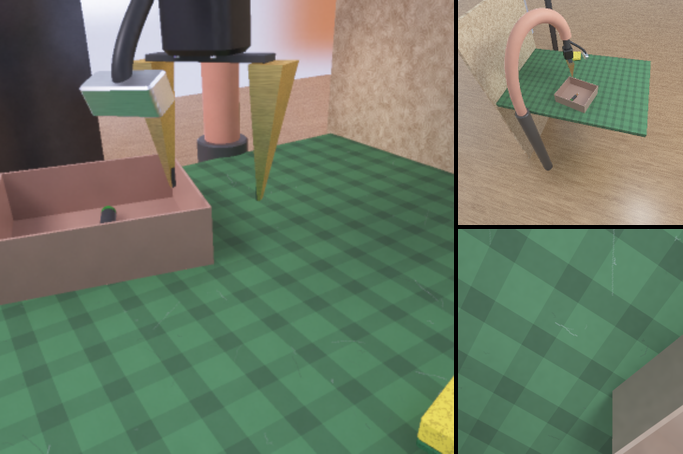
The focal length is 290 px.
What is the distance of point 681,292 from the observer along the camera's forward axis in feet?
0.584

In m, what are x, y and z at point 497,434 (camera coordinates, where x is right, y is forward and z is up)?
(-0.059, 0.238, -0.076)

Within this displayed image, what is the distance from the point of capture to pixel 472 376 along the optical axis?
22.1 cm

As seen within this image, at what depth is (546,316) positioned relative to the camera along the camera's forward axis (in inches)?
7.73

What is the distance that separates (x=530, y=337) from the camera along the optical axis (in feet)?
0.668

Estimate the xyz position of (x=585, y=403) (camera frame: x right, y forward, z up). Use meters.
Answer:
(0.011, 0.217, -0.047)

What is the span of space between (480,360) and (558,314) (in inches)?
2.72

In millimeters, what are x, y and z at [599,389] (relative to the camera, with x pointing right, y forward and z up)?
(22, 211, -36)

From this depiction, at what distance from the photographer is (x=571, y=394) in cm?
21.5

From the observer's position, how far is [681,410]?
5.28 inches

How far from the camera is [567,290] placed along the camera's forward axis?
18.8 cm

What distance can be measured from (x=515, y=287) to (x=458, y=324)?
51 millimetres

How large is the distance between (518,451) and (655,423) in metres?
0.142

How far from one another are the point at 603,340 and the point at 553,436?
92 mm

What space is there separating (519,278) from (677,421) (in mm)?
152

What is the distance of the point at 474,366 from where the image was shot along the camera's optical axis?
218 mm

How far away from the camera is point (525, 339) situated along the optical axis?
20.5 centimetres
